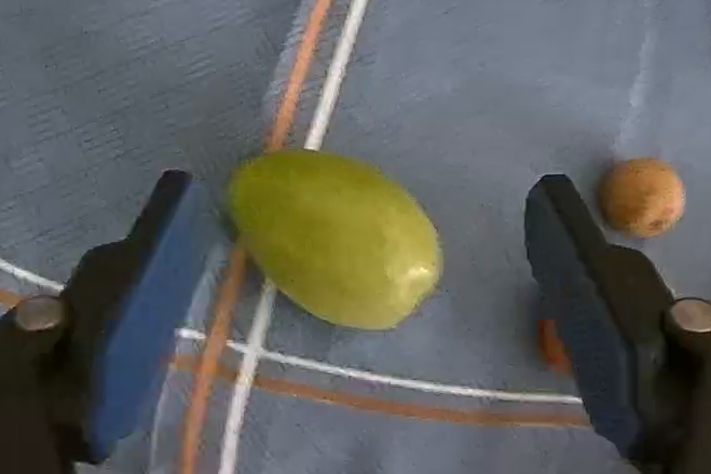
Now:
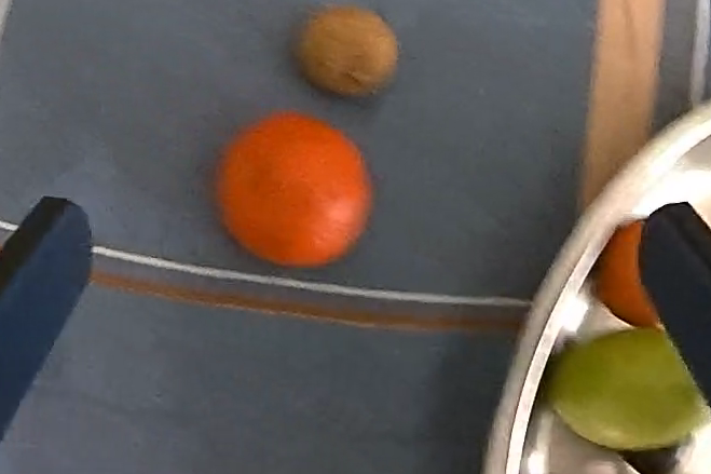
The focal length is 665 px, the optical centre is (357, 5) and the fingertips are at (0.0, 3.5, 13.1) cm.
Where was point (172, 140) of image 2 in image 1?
[500, 282]
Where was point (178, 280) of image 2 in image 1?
[494, 406]
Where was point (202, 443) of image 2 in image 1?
out of view
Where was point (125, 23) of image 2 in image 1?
[458, 157]
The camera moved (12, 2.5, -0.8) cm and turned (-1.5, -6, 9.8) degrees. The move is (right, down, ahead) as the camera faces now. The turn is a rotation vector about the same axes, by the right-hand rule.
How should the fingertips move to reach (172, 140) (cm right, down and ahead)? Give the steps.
In image 1: (500, 282)
Lens distortion: significant, but it mostly cancels in the depth
Corrected for the turn = (500, 282) rotated by (1.5, 6, -9.8) degrees = (618, 236)
Parallax in x = 618 - 172 = 446 px
Pixels from centre = 618 - 357 = 261 px
Depth = (focal length × move right - pixels from centre × move ahead) / parallax = (665 × 12 - 261 × (-0.8)) / 446 = (7980 - (-208.8)) / 446 = 8188.8 / 446 = 18.4 cm
Right of the camera ≈ -5.4 cm
Down from the camera ≈ 3.9 cm
From the fingertips = (right, down, depth) - fingertips = (-5.4, 3.9, 18.4) - (0.0, 3.5, 13.1) = (-5.4, 0.4, 5.3) cm
Would closing now pinch that exact spot? no
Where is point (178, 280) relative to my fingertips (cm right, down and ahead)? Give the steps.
In image 1: (494, 406)
Lens distortion: too large to triangulate
Depth ≈ 16.4 cm
Right of the camera ≈ -4.8 cm
Down from the camera ≈ 7.4 cm
From the fingertips = (right, down, depth) - fingertips = (-4.8, 7.4, 16.4) - (0.0, 3.5, 13.1) = (-4.8, 3.9, 3.3) cm
Would closing now pinch that exact spot? no
